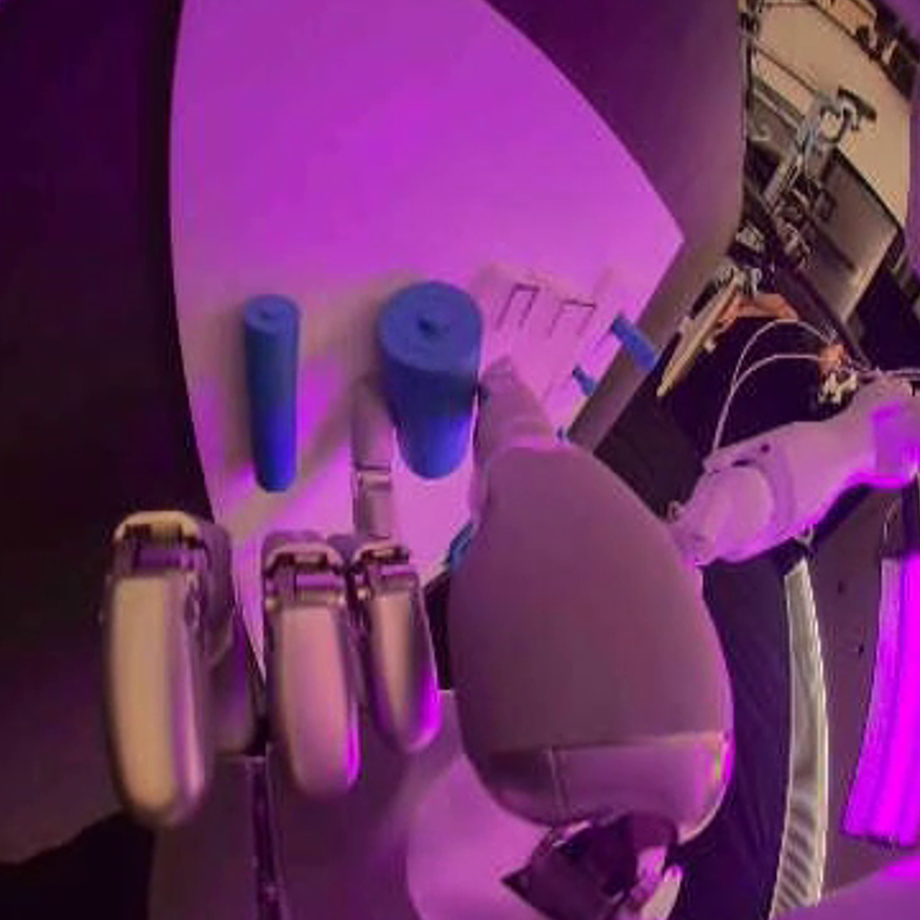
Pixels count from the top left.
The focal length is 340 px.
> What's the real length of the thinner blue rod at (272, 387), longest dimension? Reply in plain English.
I'd put the thinner blue rod at (272, 387) at 47 millimetres.
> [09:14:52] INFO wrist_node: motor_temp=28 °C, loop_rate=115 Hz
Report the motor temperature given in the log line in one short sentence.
The motor temperature in the log line is 28 °C.
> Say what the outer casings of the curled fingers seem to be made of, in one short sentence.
They seem to be made of smooth metal or hard plastic.
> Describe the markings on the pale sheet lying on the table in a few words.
Dark, angular bracket-like outlines
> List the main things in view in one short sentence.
A robotic hand, blue cylinders, smaller blue pieces, a white tabletop, a sheet with dark markings, and another robot arm with equipment and cables are in view.
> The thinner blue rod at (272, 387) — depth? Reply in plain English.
Its depth is about 76 millimetres.
